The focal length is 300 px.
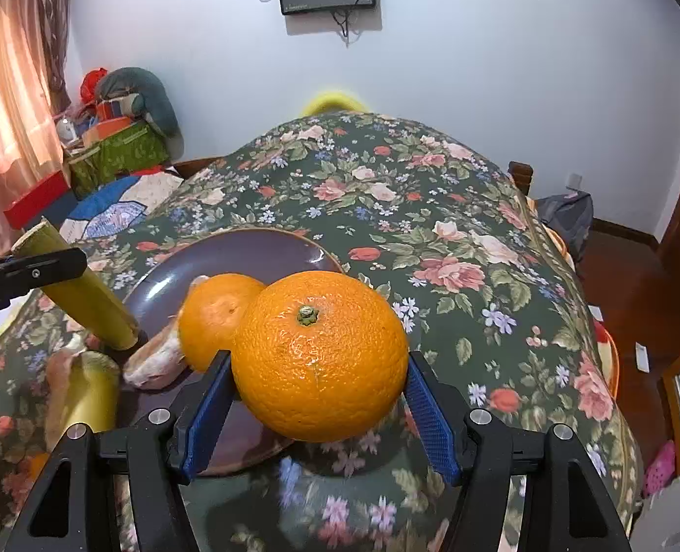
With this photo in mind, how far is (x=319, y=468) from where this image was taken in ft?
0.428

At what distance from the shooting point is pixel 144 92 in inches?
43.51

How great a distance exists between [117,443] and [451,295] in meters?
0.214

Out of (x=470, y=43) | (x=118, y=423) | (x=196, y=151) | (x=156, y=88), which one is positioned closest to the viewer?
(x=118, y=423)

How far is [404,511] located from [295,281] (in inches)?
4.88

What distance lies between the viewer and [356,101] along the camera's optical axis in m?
1.196

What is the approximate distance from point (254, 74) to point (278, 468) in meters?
1.511

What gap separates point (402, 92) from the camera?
3.709 feet

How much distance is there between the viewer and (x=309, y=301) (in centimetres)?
9.8

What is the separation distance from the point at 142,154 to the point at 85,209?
73.1 centimetres

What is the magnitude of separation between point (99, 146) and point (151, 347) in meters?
1.493

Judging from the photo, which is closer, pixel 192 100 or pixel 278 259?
pixel 278 259

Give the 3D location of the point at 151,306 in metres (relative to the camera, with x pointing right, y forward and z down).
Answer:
(-0.154, 0.213, 0.024)

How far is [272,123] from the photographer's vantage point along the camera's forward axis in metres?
1.327

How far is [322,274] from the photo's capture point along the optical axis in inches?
4.38

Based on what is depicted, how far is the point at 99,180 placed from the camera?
44.84 inches

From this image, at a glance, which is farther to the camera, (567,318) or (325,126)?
(325,126)

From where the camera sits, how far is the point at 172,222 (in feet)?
1.193

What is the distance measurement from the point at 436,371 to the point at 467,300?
0.062 metres

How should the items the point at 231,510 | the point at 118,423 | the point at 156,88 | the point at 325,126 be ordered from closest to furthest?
the point at 231,510
the point at 118,423
the point at 325,126
the point at 156,88

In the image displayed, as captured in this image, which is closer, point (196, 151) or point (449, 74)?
point (449, 74)

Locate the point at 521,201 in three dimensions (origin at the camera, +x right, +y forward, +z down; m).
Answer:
(0.287, 0.406, -0.118)

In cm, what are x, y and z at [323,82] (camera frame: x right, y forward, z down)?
(-5.9, 115.7, -86.5)
